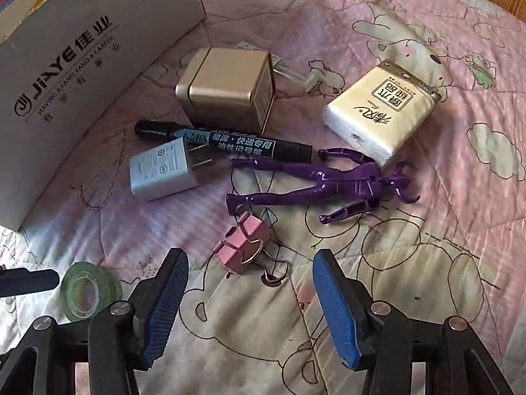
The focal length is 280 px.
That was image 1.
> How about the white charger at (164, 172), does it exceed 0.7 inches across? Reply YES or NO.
YES
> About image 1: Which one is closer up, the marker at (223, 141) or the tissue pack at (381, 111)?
The tissue pack
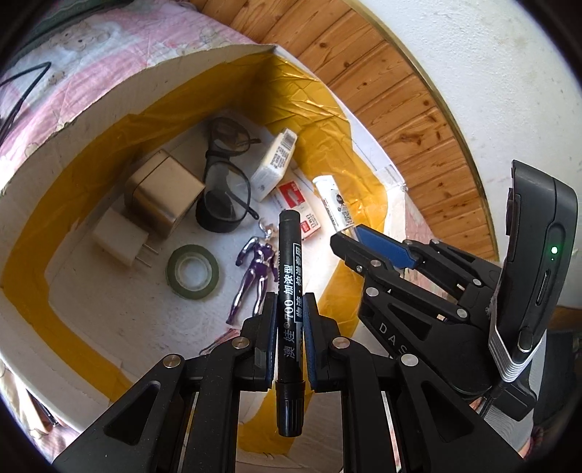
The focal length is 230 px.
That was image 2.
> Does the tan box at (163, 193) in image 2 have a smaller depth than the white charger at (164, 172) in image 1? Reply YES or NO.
YES
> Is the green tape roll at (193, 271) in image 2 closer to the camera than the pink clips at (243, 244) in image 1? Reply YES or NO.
NO
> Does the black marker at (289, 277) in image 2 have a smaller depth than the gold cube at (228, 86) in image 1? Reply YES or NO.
YES
